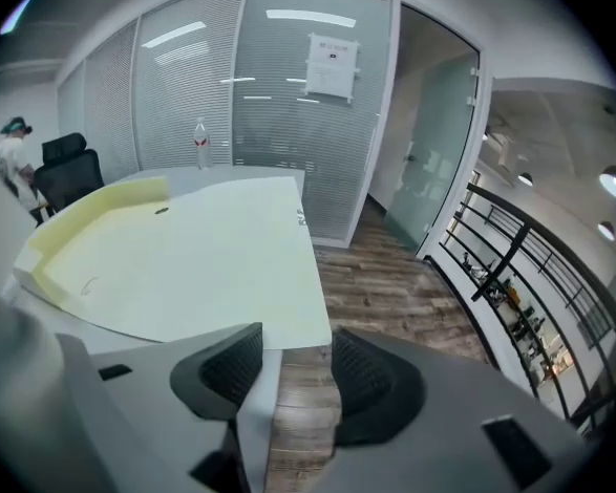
is the spot at (290,367) behind the spot at (357,323) depth-wise

no

is the spot at (327,297) behind the spot at (391,268) depth-wise

no

Estimate the distance that separates the spot at (357,323) and the spot at (433,308).

30.1 inches

Give me the range from the camera to the spot at (305,185).

49.1 inches

please estimate depth for the spot at (263,152)

42.8 inches

I want to know how far the spot at (391,268) is from the spot at (263,152).

59.6 inches

what depth is the spot at (433,308) at

43.5 inches

